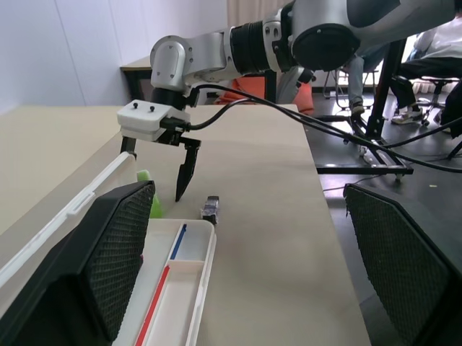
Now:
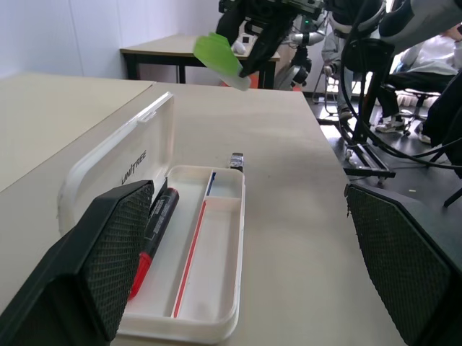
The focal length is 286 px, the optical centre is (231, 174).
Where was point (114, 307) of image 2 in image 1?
on the gripper
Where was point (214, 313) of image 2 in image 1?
out of view
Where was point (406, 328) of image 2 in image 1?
on the gripper
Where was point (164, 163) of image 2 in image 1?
hidden
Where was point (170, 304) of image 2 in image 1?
out of view
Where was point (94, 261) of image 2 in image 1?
on the gripper
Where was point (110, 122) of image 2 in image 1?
[99, 156]
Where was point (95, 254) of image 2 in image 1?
on the gripper
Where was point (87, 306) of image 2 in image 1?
on the gripper
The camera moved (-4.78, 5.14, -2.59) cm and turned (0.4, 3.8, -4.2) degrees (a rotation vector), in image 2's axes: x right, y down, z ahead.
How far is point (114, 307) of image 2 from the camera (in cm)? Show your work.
Same point in image 1: it moves with the camera, so can't triangulate
Depth ≈ 6.9 cm
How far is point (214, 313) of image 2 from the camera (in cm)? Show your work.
Same point in image 1: out of view, so can't triangulate
Depth ≈ 21.1 cm
